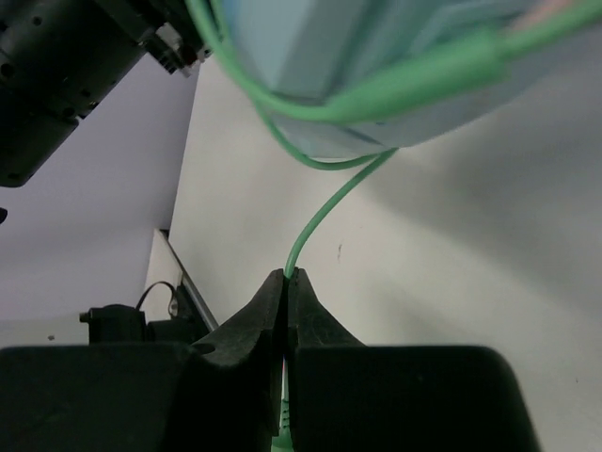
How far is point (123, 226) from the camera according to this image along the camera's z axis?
27.51 inches

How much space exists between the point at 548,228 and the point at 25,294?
79.7cm

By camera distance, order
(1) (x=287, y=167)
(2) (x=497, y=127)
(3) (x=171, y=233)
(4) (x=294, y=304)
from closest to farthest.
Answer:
(4) (x=294, y=304), (2) (x=497, y=127), (1) (x=287, y=167), (3) (x=171, y=233)

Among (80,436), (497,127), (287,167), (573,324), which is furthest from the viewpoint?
(287,167)

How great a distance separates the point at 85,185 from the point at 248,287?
0.41 meters

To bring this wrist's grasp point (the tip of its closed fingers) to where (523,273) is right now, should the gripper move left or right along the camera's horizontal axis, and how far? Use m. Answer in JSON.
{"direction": "right", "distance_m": 0.112}

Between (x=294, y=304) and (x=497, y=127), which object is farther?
(x=497, y=127)

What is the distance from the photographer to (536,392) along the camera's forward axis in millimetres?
171

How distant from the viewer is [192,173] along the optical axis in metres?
0.59

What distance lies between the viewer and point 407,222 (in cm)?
23.8

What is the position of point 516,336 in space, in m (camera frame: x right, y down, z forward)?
(0.105, 0.053, 0.180)

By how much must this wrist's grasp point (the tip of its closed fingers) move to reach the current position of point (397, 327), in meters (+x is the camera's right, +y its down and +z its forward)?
(0.067, 0.045, 0.092)

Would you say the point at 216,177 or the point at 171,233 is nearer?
the point at 216,177

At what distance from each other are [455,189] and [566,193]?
5.6cm

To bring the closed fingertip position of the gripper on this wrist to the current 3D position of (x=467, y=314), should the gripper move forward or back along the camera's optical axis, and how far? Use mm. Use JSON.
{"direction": "forward", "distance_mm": 52}

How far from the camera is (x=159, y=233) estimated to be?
28.19 inches

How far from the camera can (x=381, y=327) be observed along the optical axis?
0.25 meters

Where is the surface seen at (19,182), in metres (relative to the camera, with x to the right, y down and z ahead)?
(-0.152, -0.025, 0.197)

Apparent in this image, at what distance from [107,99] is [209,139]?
8.27 inches

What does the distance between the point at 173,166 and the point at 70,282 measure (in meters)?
0.29

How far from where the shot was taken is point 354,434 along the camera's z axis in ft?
0.09

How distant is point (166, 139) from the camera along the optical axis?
2.196ft

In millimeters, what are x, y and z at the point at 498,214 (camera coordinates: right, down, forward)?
(101, -8, 191)

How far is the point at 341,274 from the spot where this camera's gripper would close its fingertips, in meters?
0.14

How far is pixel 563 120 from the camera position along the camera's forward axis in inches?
6.61

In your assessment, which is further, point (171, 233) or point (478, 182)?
point (171, 233)

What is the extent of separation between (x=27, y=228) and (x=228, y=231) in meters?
0.40
